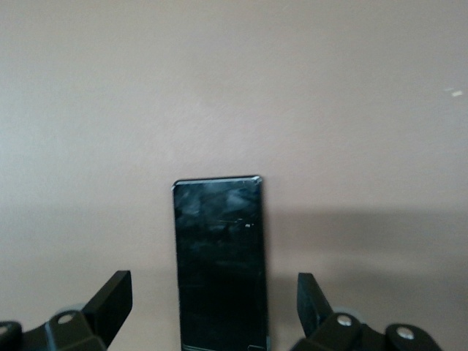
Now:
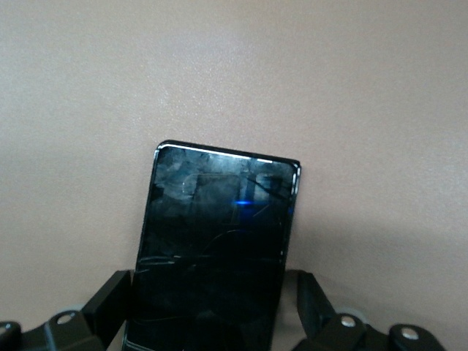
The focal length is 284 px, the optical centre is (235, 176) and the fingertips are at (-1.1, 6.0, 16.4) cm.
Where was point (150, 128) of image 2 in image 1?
[164, 174]
